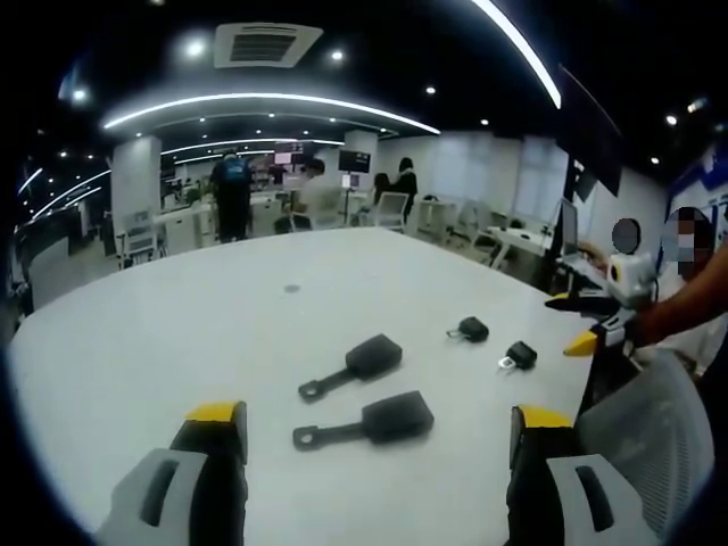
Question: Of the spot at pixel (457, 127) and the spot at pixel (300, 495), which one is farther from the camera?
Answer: the spot at pixel (457, 127)

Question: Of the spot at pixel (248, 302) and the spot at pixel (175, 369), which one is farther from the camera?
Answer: the spot at pixel (248, 302)

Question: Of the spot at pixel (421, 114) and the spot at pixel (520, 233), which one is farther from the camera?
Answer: the spot at pixel (421, 114)

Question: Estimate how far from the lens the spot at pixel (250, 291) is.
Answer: 50.8cm

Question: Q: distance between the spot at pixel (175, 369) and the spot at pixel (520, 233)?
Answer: 270.3cm

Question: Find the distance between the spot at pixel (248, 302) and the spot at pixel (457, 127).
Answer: 573.1cm

